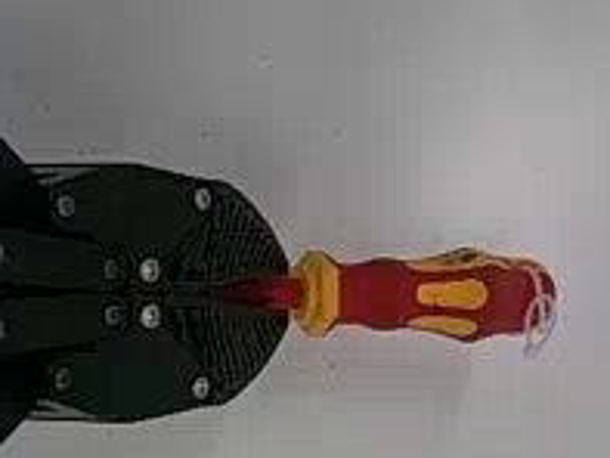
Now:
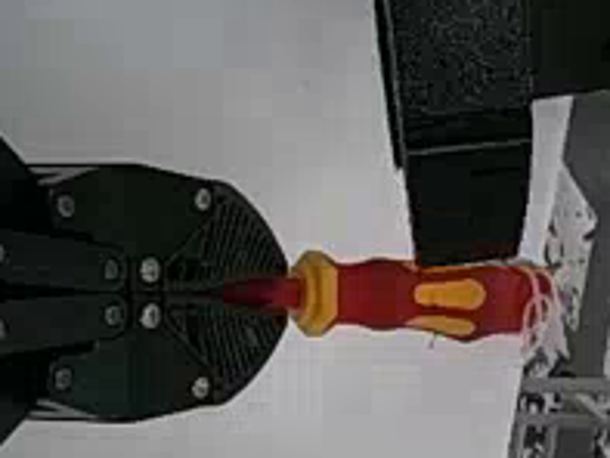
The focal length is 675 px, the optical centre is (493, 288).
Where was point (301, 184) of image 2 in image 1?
out of view
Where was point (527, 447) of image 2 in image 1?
out of view
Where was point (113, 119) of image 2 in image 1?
out of view
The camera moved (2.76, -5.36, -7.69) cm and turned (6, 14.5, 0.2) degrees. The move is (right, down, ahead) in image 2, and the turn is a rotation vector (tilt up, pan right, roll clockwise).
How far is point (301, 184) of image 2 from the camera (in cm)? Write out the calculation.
Match in image 1: out of view, so can't triangulate
Estimated depth: about 39.9 cm
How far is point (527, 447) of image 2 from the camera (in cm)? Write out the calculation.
Match in image 1: out of view, so can't triangulate
Estimated depth: about 222.0 cm
